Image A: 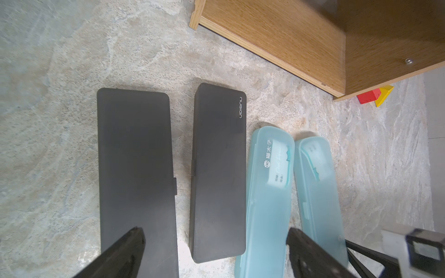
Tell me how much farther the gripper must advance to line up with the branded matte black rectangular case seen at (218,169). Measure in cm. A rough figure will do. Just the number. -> 9
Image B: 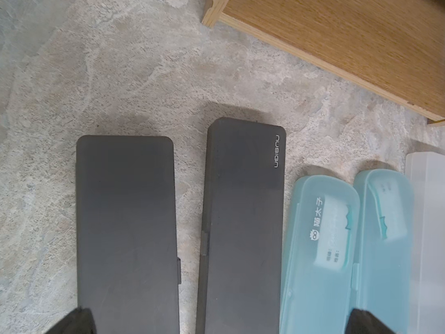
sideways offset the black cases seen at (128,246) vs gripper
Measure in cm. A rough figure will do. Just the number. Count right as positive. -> -7
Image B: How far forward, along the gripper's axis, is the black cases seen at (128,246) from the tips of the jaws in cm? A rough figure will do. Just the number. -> 9
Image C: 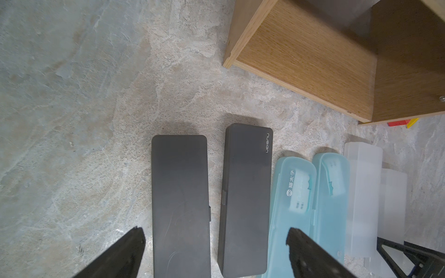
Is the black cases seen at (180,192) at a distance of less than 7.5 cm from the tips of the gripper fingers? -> Nope.
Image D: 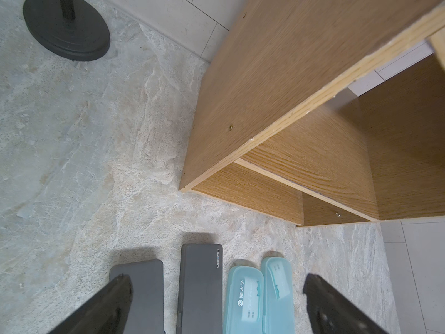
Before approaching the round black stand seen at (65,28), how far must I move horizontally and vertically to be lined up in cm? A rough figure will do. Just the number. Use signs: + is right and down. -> [-24, -15]
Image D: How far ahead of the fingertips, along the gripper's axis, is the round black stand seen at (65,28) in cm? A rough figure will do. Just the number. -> 29
